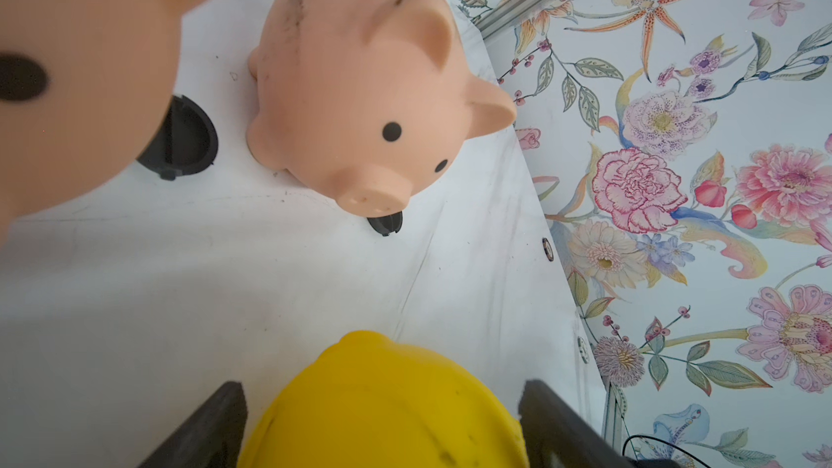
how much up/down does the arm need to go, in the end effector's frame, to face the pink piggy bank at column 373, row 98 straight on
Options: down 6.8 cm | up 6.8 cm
up 6.8 cm
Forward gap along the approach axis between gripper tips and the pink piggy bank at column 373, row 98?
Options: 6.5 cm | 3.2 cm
6.5 cm
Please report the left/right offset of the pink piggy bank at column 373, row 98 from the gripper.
left 0.4 cm
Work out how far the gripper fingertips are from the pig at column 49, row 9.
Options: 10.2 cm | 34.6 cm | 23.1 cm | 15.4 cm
10.2 cm
